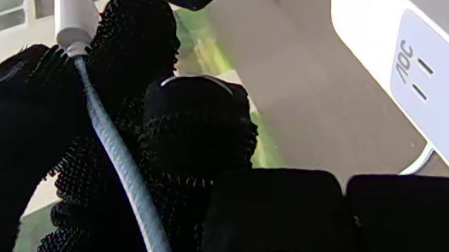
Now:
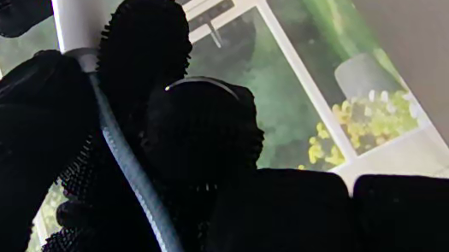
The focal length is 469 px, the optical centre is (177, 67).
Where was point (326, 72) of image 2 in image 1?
hidden
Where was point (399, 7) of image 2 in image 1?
[303, 148]
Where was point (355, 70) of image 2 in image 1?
hidden
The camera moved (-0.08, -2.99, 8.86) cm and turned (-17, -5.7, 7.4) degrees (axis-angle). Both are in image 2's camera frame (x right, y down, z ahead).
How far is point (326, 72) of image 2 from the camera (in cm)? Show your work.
In image 1: hidden, so can't triangulate
Depth by eye ~ 49.2 cm
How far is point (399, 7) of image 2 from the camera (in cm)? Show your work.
In image 1: (303, 148)
Lens distortion: small
Corrected for the turn = (303, 148) rotated by (17, 5.7, -7.4) degrees = (355, -12)
Disparity in x = 355 - 399 = -44 px
Pixels from centre = 355 - 177 = 178 px
Depth = (focal length * move right - pixels from centre * move ahead) / disparity = (469 * (-0.08) - 178 * 8.86) / (-44) = (-37.52 - 1577.08) / (-44) = -1614.6 / (-44) = 36.7 cm
